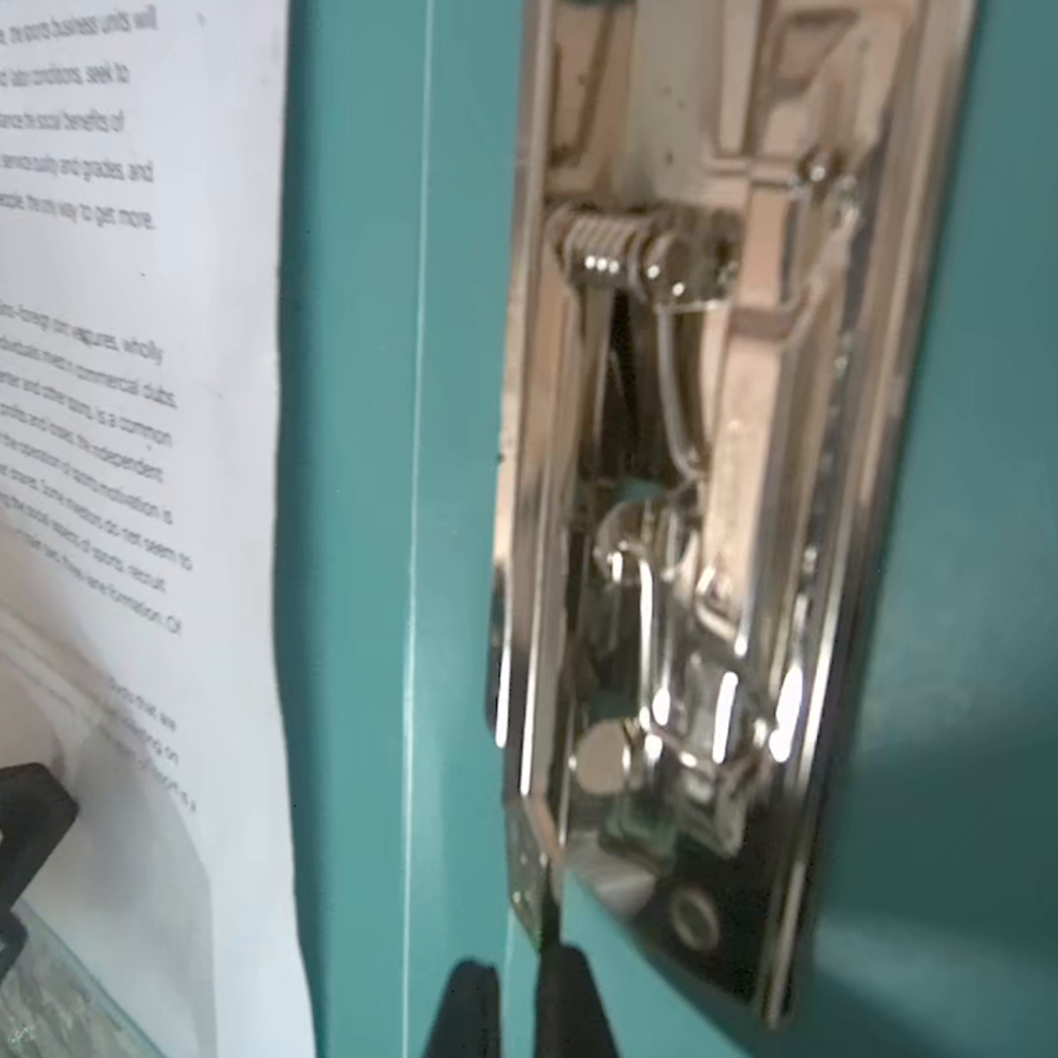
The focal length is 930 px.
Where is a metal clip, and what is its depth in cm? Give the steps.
Position in the image: (708, 384)
Edge pixels: (507, 316), (908, 383)
Size in the image = √((908 - 507)² + (383 - 316)²) = 407 px
True size ≈ 3.3 cm
Distance = focal length · true size / size in the image = 930 · 3.3 / 407 = 7.5 cm
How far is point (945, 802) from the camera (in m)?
0.077
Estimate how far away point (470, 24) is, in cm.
9.3
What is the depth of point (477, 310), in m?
0.101
